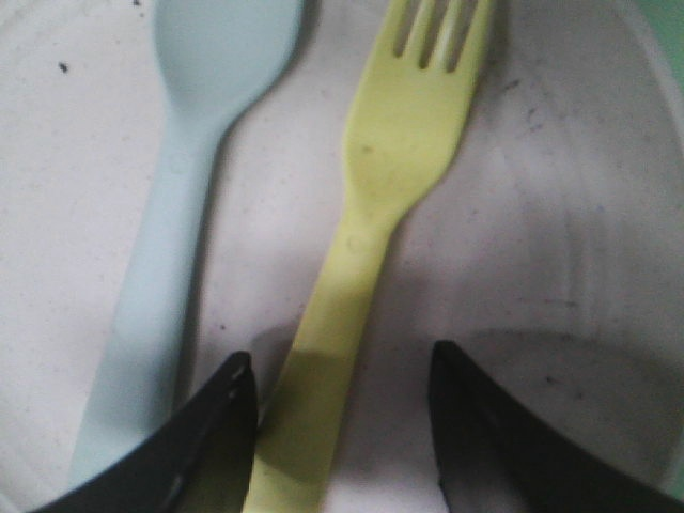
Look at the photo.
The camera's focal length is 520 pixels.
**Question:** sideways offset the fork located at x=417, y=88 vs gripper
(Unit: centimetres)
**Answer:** right: 1.3 centimetres

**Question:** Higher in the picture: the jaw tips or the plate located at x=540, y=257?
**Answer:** the plate located at x=540, y=257

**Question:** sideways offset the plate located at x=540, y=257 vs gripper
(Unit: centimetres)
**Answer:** right: 4.2 centimetres

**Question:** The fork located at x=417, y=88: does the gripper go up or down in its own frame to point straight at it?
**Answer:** up

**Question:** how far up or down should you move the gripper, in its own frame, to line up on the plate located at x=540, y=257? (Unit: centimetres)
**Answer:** up: 2.7 centimetres

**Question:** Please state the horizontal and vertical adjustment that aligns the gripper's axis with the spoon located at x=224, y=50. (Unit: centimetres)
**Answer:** left: 2.7 centimetres, up: 7.0 centimetres

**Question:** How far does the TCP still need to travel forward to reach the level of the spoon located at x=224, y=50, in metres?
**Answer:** around 0.021 metres

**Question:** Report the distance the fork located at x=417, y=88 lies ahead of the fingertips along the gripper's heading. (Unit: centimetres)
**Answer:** around 1.6 centimetres

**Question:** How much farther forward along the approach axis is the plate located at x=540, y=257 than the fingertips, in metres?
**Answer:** around 0.011 metres

